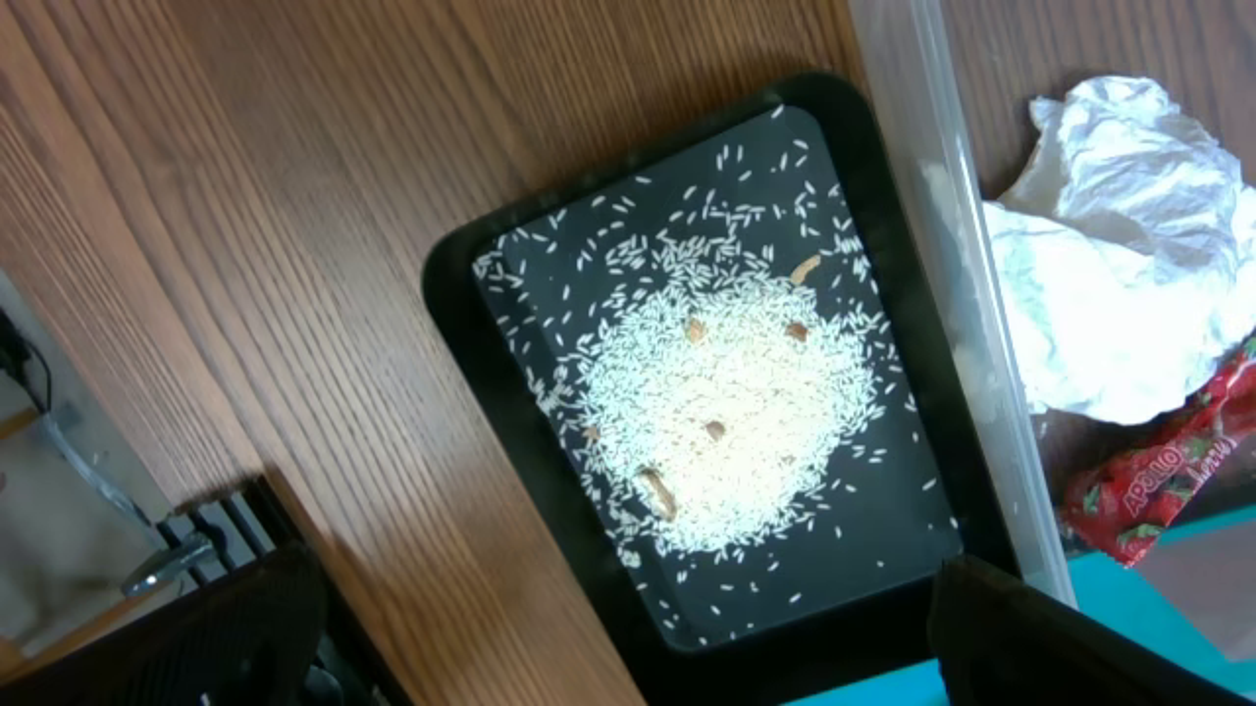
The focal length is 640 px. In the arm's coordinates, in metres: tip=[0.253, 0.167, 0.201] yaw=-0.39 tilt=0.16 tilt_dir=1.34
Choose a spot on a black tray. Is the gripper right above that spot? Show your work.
Black tray: at (795, 655)
Going straight down, the gripper lands at: (640, 297)
Gap right in the image ≈ 0.085 m
Gap up in the image ≈ -0.189 m
Image right, in the arm's axes = (cos(yaw), sin(yaw)) = (cos(-0.39), sin(-0.39)) = (0.925, -0.380)
Image up, in the arm's axes = (-sin(yaw), cos(yaw)) = (0.380, 0.925)
Move = gap right × image right + gap up × image up = 0.085 × (0.925, -0.380) + (-0.189) × (0.380, 0.925) = (0.007, -0.207) m
New position = tip + move = (0.253, 0.167) + (0.007, -0.207) = (0.260, -0.040) m
Distance to move = √(0.007² + (-0.207)²) = 0.207 m
Lined up (within 0.02 m)? 0.207 ≥ 0.02, so no
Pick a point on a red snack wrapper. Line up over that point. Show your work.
Red snack wrapper: at (1131, 493)
Going straight down, the gripper lands at: (640, 297)
Gap right in the image ≈ 0.213 m
Gap up in the image ≈ -0.073 m
Image right, in the arm's axes = (cos(yaw), sin(yaw)) = (cos(-0.39), sin(-0.39)) = (0.925, -0.380)
Image up, in the arm's axes = (-sin(yaw), cos(yaw)) = (0.380, 0.925)
Move = gap right × image right + gap up × image up = 0.213 × (0.925, -0.380) + (-0.073) × (0.380, 0.925) = (0.169, -0.148) m
New position = tip + move = (0.253, 0.167) + (0.169, -0.148) = (0.422, 0.019) m
Distance to move = √(0.169² + (-0.148)²) = 0.225 m
Lined up before moving (within 0.02 m)? 0.225 ≥ 0.02, so no
